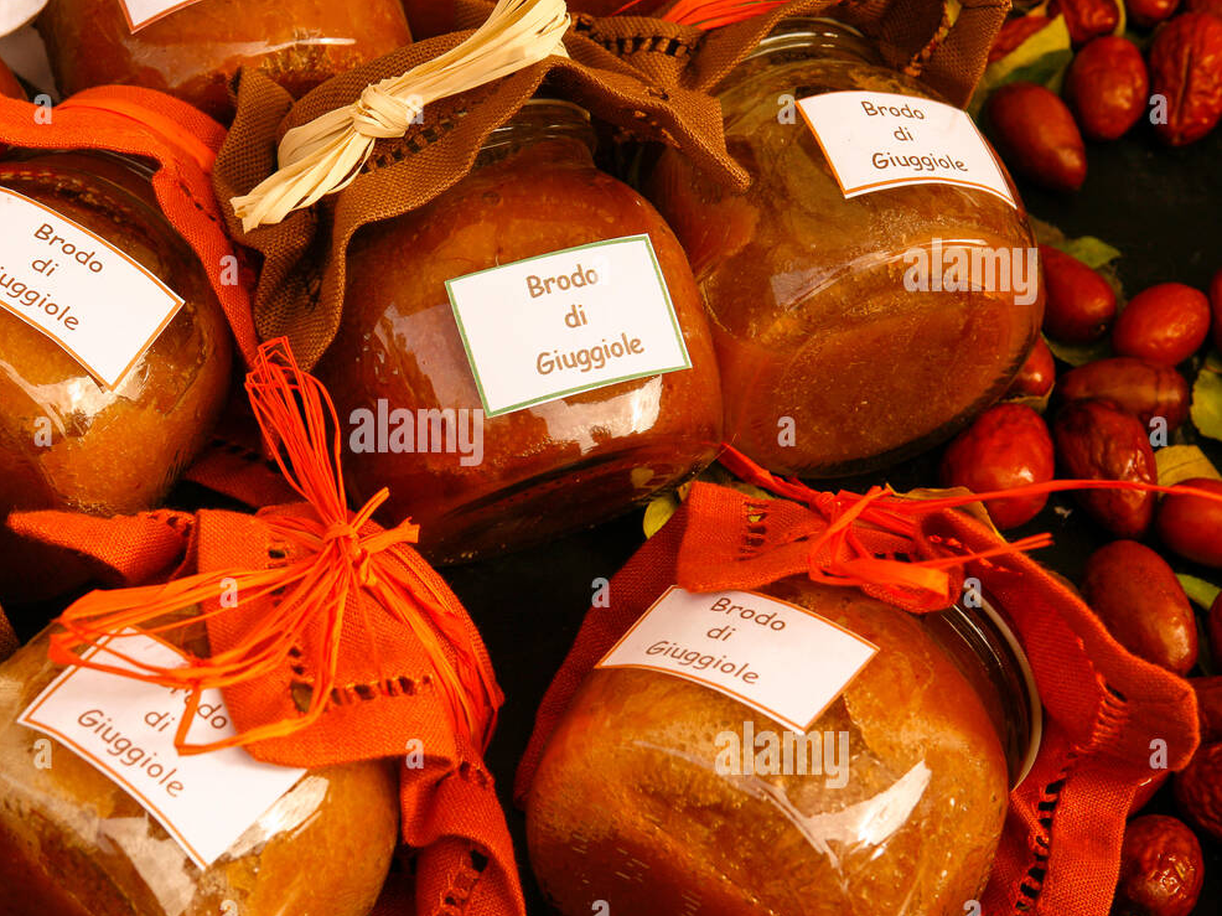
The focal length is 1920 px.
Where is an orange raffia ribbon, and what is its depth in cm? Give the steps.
Pixel: (294, 584)
Edges: (60, 620), (423, 564)
Apparent size = √((423 - 60)² + (620 - 564)²) = 367 px
True size ≈ 6.9 cm
Distance = focal length · true size / apparent size = 1920 · 6.9 / 367 = 36.1 cm
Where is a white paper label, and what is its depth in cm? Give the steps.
Pixel: (149, 746)
Edges: (62, 672), (259, 818)
Apparent size = √((259 - 62)² + (818 - 672)²) = 245 px
True size ≈ 4.3 cm
Distance = focal length · true size / apparent size = 1920 · 4.3 / 245 = 33.7 cm
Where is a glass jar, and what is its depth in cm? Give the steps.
Pixel: (788, 816)
Edges: (538, 879), (1035, 729)
Apparent size = √((1035 - 538)² + (879 - 729)²) = 519 px
True size ≈ 9.3 cm
Distance = focal length · true size / apparent size = 1920 · 9.3 / 519 = 34.4 cm
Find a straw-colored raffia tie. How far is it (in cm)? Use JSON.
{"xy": [409, 96], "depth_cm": 36.8}
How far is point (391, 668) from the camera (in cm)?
35.4
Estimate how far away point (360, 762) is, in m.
0.350
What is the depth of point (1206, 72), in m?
0.484
